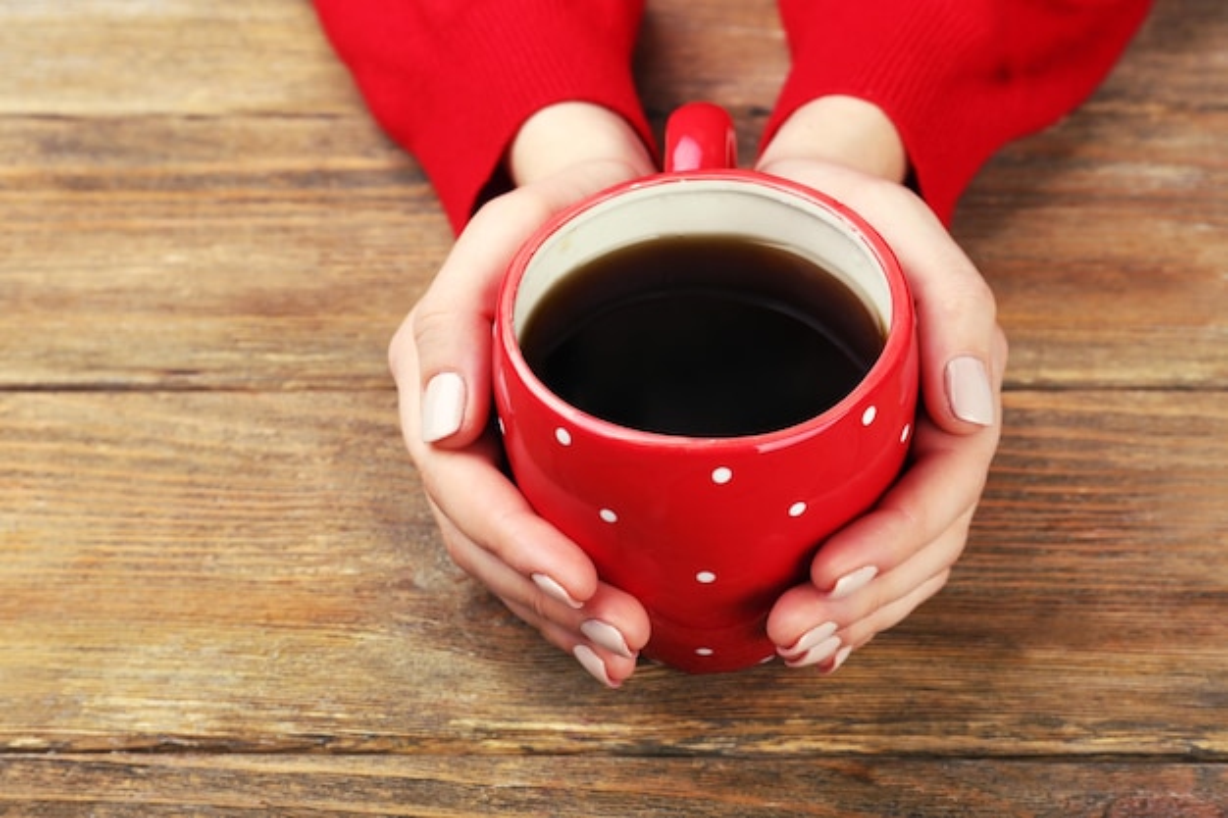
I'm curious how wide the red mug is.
9.7 cm
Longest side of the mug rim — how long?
9.4 cm
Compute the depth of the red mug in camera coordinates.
42.3 cm
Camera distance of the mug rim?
41.9 cm
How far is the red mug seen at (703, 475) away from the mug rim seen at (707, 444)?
0.8 cm
